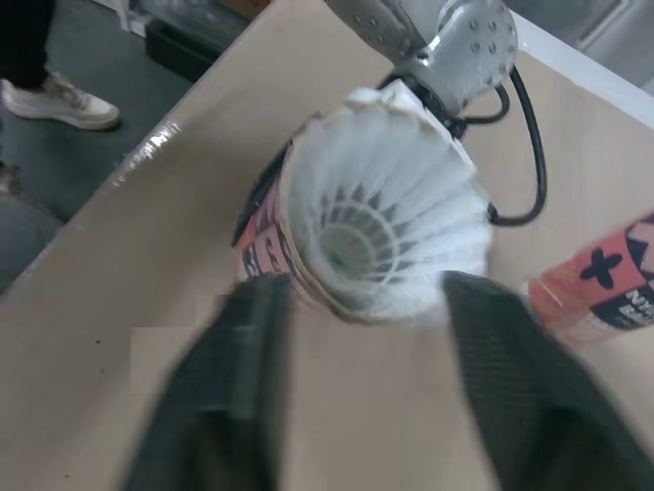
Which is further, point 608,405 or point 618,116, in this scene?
point 618,116

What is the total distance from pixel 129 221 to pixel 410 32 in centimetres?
20.1

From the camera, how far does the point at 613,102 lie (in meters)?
0.556

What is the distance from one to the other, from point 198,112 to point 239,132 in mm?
33

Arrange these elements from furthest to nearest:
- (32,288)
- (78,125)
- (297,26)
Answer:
(78,125) > (297,26) > (32,288)

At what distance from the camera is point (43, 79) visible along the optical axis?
39.86 inches

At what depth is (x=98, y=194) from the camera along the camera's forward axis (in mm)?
237

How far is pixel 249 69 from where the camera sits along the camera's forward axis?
332 millimetres

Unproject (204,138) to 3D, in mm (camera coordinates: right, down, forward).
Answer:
(-87, -76, 283)

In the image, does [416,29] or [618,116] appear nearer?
[416,29]

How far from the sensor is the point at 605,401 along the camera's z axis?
0.064 meters

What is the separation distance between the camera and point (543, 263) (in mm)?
339

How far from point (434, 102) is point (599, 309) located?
7.01 inches

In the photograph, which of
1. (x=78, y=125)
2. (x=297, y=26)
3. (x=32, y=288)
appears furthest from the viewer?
(x=78, y=125)

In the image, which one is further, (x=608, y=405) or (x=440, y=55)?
(x=440, y=55)

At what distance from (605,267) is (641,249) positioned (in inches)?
1.01

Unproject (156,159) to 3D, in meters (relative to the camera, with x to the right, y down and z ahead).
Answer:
(-0.113, -0.057, 0.262)

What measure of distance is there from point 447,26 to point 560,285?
204mm

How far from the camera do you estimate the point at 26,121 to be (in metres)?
1.073

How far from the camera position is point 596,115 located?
0.518 meters

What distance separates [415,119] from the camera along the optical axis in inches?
5.96

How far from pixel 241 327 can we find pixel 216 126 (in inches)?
9.95

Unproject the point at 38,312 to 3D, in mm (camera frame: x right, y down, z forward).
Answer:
(-145, 34, 198)
